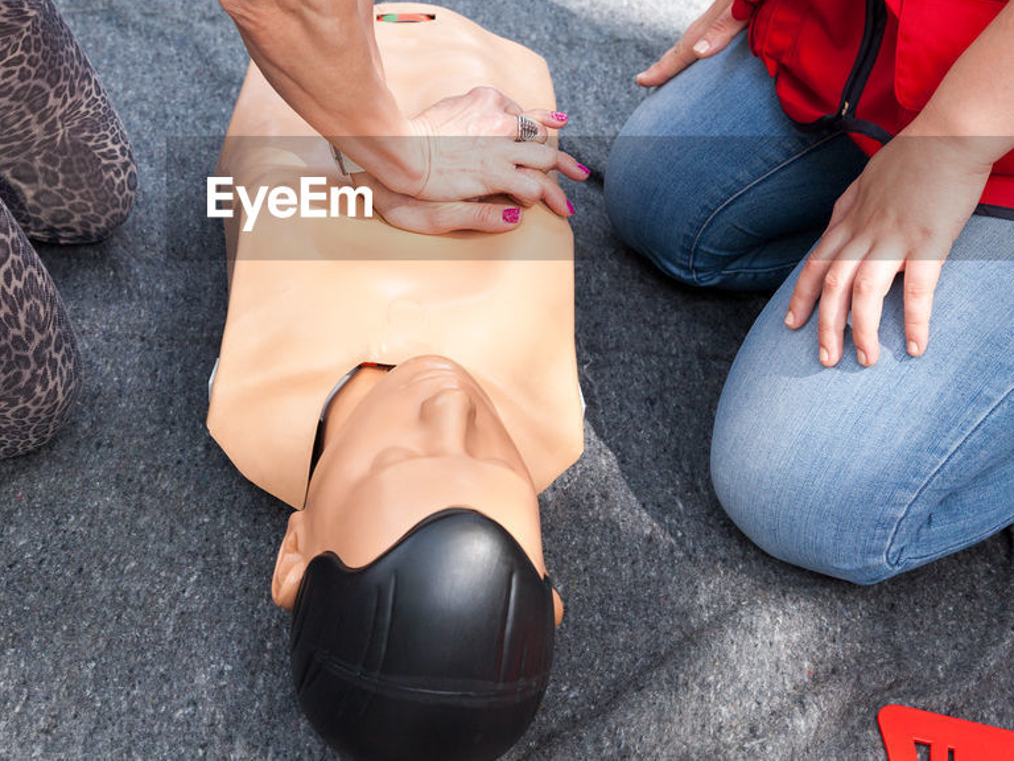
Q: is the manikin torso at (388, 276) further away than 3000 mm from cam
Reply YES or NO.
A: NO
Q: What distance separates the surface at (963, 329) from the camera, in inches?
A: 51.8 in
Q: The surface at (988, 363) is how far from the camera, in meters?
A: 1.305 m
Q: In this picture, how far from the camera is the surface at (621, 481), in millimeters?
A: 1499 mm
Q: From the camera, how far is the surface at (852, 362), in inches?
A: 53.1 in
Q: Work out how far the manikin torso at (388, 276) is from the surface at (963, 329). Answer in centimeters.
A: 47.8 cm
